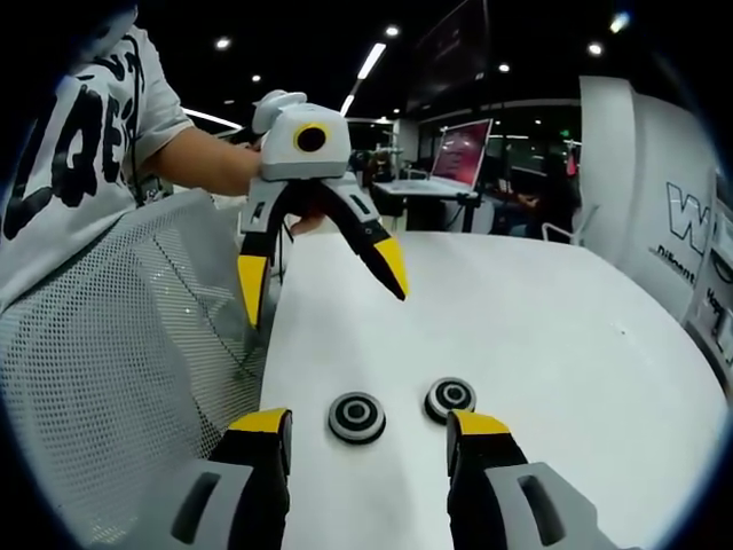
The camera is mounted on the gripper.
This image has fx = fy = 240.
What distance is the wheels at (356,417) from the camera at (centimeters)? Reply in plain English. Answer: Close to 16.0 centimetres.
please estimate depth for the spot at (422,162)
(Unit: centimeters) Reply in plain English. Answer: Its depth is about 389.4 centimetres.
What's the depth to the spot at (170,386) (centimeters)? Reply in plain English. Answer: 12.9 centimetres from the camera.
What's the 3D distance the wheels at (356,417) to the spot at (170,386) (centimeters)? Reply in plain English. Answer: Best guess: 14.9 centimetres.
